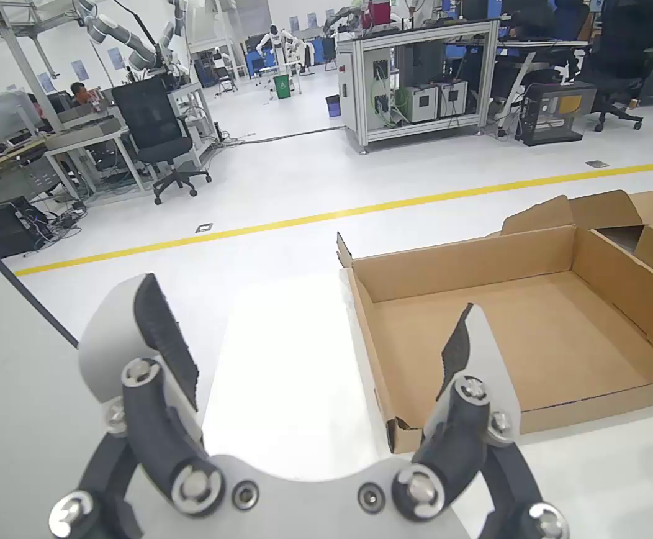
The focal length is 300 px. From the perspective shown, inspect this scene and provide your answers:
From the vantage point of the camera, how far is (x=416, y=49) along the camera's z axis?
3050 mm

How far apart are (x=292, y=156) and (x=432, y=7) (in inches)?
75.60

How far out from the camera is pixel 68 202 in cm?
323.9

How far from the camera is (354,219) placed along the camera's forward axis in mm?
2030

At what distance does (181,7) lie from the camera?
3.71 metres

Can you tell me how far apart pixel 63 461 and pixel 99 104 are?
4567mm

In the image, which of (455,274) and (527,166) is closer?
(455,274)

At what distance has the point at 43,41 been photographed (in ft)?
11.62

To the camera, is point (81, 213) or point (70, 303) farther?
point (81, 213)

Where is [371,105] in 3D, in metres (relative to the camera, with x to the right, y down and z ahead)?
(0.426, -1.553, 2.920)

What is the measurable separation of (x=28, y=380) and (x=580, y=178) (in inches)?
114.35

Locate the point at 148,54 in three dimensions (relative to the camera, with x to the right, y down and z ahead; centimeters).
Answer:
(-183.2, -221.6, 295.2)

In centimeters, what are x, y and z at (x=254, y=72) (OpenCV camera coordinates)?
(-161.8, -441.6, 670.4)

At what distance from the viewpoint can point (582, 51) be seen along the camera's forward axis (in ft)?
9.27

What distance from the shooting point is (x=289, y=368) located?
0.36 meters

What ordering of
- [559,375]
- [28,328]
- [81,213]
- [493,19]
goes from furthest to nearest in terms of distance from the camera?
[81,213] → [493,19] → [28,328] → [559,375]

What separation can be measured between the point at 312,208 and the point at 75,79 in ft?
14.07

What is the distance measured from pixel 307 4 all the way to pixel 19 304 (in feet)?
23.86

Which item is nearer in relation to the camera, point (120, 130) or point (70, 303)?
point (70, 303)

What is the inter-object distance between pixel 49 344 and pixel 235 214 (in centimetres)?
200.5

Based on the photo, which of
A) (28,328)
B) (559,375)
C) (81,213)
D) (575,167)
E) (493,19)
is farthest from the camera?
(81,213)

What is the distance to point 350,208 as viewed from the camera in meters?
2.17

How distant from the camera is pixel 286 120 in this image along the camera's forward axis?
4.53 metres
